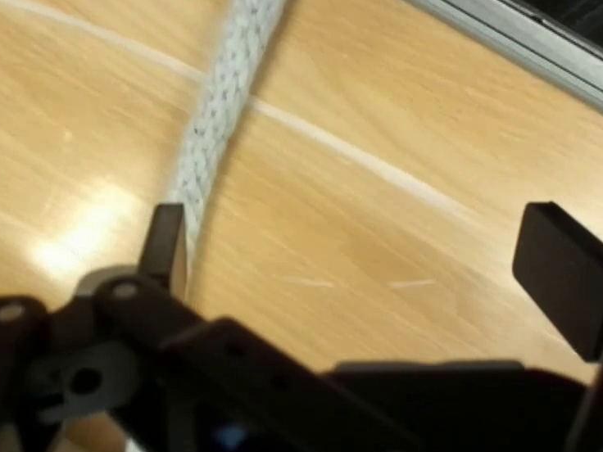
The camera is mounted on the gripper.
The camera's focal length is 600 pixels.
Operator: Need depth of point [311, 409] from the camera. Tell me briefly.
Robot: Roughly 0.077 meters from the viewpoint.
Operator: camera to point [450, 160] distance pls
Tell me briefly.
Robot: It's roughly 0.233 meters from the lens.
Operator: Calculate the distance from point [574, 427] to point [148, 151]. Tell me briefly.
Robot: It comes to 0.199 meters.
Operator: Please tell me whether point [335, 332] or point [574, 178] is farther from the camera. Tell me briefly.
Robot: Point [335, 332] is further.
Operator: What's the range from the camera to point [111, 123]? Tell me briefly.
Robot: It's 0.239 meters away.
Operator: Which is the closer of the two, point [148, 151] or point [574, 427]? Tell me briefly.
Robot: Point [574, 427] is nearer the lens.
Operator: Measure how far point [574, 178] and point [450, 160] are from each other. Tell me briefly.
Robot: Somewhere around 0.045 meters.
